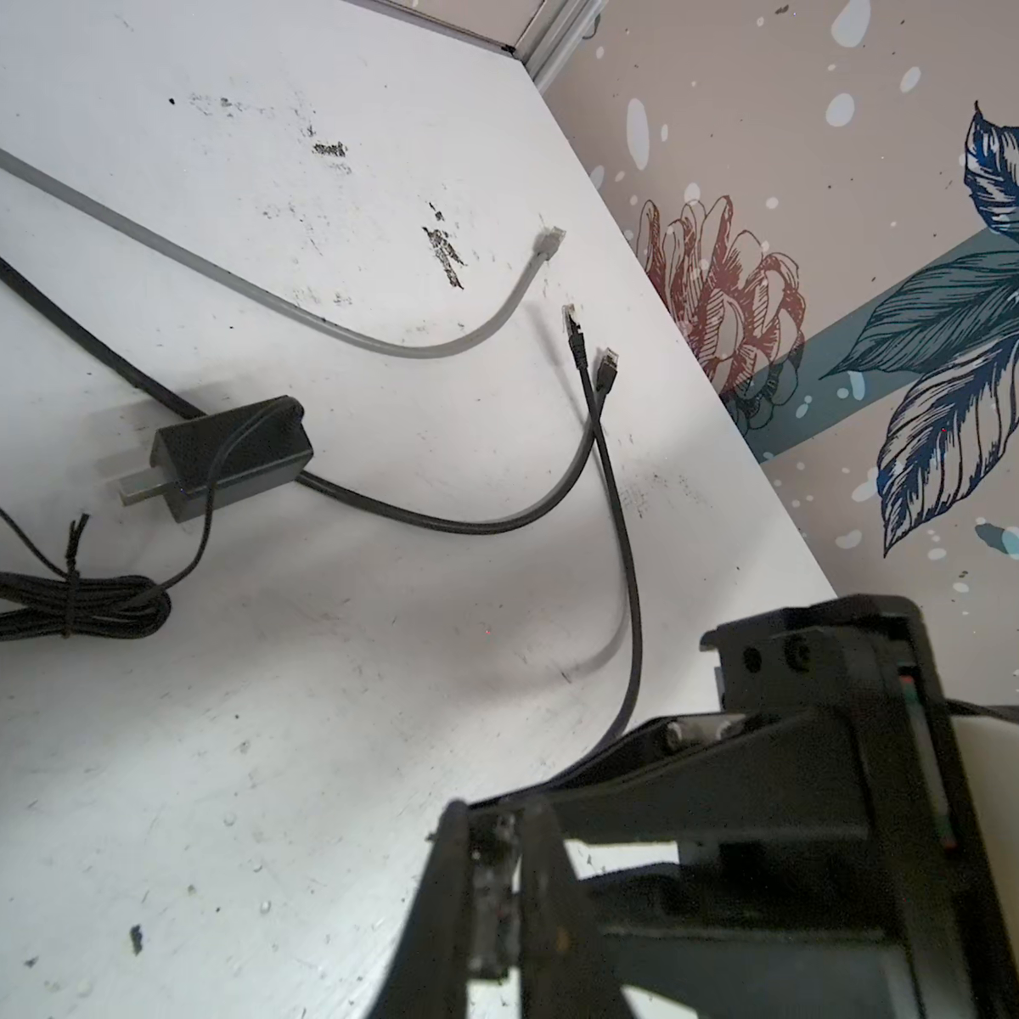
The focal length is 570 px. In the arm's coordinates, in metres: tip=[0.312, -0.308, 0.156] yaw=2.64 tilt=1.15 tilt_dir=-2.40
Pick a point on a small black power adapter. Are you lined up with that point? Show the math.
Small black power adapter: at (238, 462)
Spot straight below the gripper: (231, 863)
Error right in the picture ≈ -0.037 m
Error up in the picture ≈ 0.115 m
Picture right, in the arm's axes = (cos(yaw), sin(yaw)) = (cos(2.64), sin(2.64)) = (-0.877, 0.481)
Picture up, in the arm's axes = (-sin(yaw), cos(yaw)) = (-0.481, -0.877)
Move = error right · picture right + error up · picture up = -0.037 · (-0.877, 0.481) + 0.115 · (-0.481, -0.877) = (-0.023, -0.119) m
New position = tip + move = (0.312, -0.308) + (-0.023, -0.119) = (0.289, -0.427) m
Length of the move = √((-0.023)² + (-0.119)²) = 0.121 m
Lined up (within 0.02 m)? 0.121 ≥ 0.02, so no
